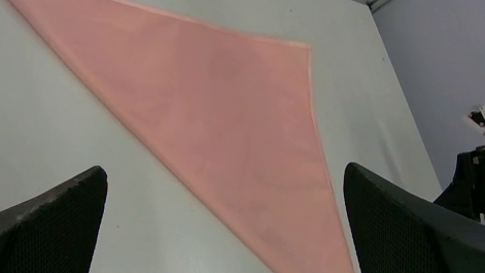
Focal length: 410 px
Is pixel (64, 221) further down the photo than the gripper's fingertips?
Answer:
Yes.
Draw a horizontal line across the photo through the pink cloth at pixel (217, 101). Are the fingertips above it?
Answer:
No.
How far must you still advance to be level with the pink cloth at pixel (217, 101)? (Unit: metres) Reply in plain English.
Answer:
The fingertips would draw even with the pink cloth at pixel (217, 101) after a forward move of 0.271 m.
